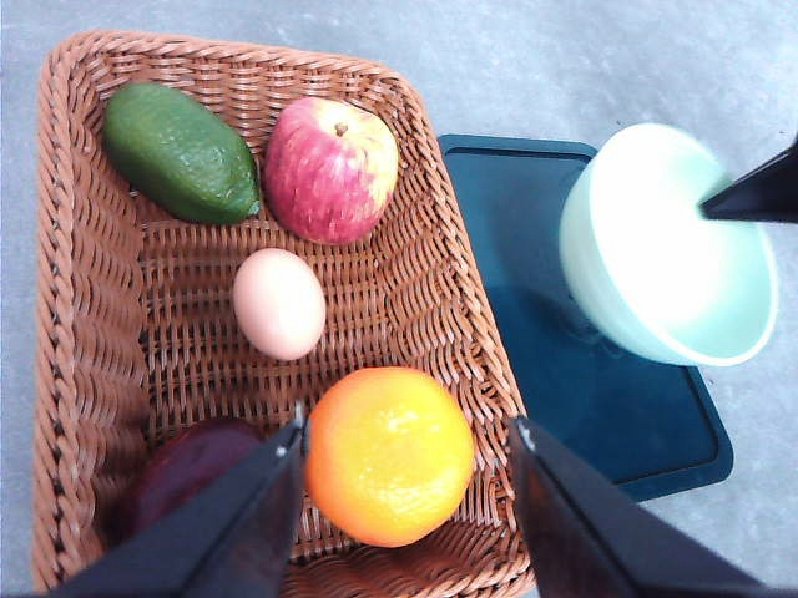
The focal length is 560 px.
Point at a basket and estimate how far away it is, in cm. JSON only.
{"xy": [142, 354], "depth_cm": 27.0}
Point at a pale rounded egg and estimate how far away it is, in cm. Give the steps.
Pixel: (278, 295)
Opposite edges: (279, 249), (279, 359)
Apparent span = 359 − 249 = 110 px
True span ≈ 5.6 cm
Depth = focal length × true span / apparent span = 560 × 5.6 / 110 = 28.5 cm
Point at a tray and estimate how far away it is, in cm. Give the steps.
Pixel: (636, 416)
Opposite edges: (494, 137), (661, 495)
Apparent span = √((661 − 494)² + (495 − 137)²) = 395 px
True span ≈ 27.4 cm
Depth = focal length × true span / apparent span = 560 × 27.4 / 395 = 38.8 cm
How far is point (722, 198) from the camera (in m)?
0.332
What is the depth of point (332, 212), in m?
0.292
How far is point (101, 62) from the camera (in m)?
0.284
